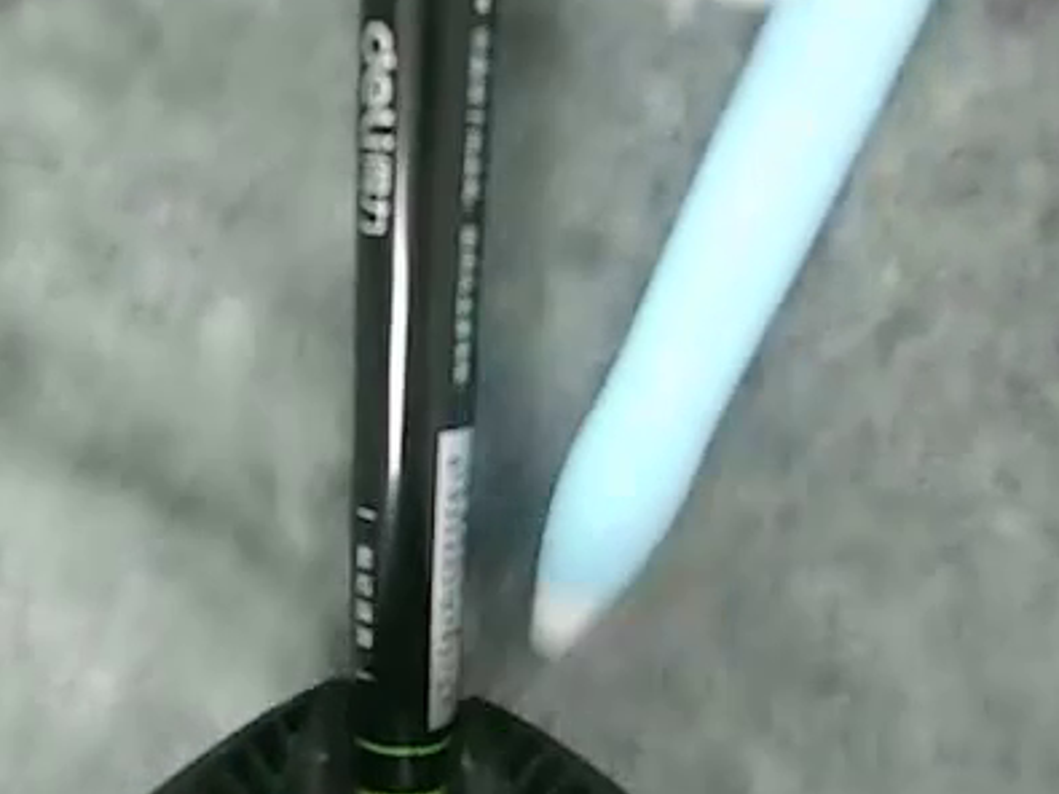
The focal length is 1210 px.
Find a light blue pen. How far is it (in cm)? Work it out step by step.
Position in the image: (813, 89)
Opposite edges: (674, 231), (789, 289)
Size in pixels = sqrt((789 - 674)^2 + (289 - 231)^2) = 129 px
Physical size ≈ 1.1 cm
Distance from the camera = focal length * physical size / size in pixels = 1210 * 1.1 / 129 = 10.3 cm
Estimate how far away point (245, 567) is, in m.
0.117
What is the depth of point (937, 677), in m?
0.124
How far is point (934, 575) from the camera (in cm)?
12.0
